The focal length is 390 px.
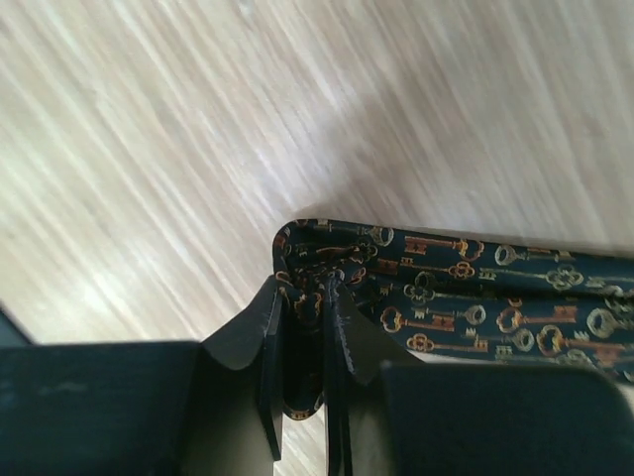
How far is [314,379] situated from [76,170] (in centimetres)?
14.4

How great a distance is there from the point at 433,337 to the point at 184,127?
0.134 metres

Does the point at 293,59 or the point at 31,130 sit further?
the point at 31,130

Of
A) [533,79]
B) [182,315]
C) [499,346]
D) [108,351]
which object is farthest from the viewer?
[182,315]

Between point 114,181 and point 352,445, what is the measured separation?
0.159 metres

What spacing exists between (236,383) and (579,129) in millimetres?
148

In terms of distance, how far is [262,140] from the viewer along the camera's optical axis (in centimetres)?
15.6

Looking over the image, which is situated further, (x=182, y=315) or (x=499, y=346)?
(x=182, y=315)

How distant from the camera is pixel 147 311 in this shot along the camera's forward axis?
19.9 centimetres

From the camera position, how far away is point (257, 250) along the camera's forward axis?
17.5 centimetres

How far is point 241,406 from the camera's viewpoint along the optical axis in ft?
0.167

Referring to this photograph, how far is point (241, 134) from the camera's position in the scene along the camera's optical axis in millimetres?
157

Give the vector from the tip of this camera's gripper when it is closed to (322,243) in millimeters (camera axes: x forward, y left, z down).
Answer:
(11, -4, -16)

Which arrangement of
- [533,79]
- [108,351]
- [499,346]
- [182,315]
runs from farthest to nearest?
[182,315] > [499,346] > [533,79] > [108,351]

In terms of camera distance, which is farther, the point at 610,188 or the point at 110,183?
the point at 110,183

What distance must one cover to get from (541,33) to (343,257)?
103mm

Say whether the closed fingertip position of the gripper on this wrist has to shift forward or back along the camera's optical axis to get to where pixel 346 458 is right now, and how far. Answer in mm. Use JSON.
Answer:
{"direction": "back", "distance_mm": 76}

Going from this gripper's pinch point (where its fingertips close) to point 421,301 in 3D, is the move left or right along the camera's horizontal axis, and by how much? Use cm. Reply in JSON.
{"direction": "right", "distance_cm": 4.4}

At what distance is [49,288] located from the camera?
204 mm

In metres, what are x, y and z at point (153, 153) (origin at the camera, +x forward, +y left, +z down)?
(0.166, 0.071, -0.036)

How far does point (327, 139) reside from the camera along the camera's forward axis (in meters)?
0.152

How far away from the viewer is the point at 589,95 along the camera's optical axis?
0.132m

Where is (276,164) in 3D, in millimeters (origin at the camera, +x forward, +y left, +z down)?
(159, 17, -30)

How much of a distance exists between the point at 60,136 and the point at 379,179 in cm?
14.1

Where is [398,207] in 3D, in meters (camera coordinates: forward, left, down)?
(0.157, -0.032, -0.012)

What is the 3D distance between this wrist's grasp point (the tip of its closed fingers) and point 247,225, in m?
0.043

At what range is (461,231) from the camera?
0.514 ft
